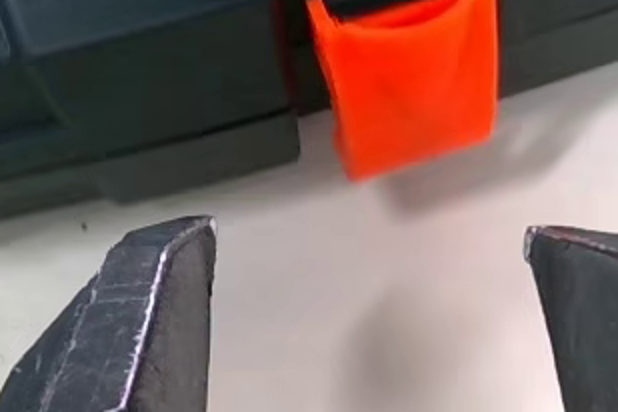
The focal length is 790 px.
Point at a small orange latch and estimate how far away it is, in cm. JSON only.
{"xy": [405, 67], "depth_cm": 12.0}
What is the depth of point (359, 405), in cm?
13.4
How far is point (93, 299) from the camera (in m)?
0.079
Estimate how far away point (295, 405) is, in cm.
13.5
